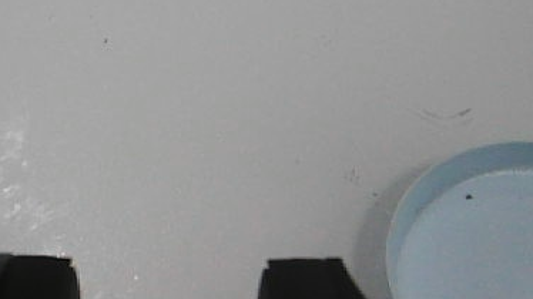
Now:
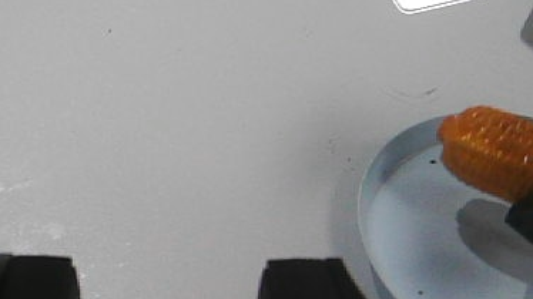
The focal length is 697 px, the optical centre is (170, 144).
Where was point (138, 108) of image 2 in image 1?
[139, 133]
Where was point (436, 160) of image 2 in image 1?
[473, 195]
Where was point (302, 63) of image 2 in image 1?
[320, 78]
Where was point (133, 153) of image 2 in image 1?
[133, 186]
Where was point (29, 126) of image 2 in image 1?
[18, 154]
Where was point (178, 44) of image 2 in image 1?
[182, 57]
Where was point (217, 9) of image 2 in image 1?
[224, 14]
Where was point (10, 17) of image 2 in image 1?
out of view
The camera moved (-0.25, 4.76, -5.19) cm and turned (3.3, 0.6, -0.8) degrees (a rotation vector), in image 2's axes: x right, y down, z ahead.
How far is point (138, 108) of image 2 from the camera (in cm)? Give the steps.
Match in image 1: (139, 133)
Lens distortion: small
Corrected for the turn = (139, 133) rotated by (-3.3, -0.6, 0.8) degrees = (132, 173)
Shift in y = 173 - 108 = 65 px
Pixels from centre = 173 - 144 = 29 px
Depth = (focal length * move down - pixels from centre * move ahead) / shift = (697 * 4.76 - 29 * (-5.19)) / 65 = (3317.72 - (-150.51)) / 65 = 3468.23 / 65 = 53.4 cm
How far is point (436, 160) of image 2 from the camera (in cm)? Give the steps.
Match in image 1: (473, 195)
Lens distortion: small
Corrected for the turn = (473, 195) rotated by (-3.3, -0.6, 0.8) degrees = (465, 239)
Shift in y = 239 - 160 = 79 px
Pixels from centre = 239 - 144 = 95 px
Depth = (focal length * move down - pixels from centre * move ahead) / shift = (697 * 4.76 - 95 * (-5.19)) / 79 = (3317.72 - (-493.05)) / 79 = 3810.77 / 79 = 48.2 cm
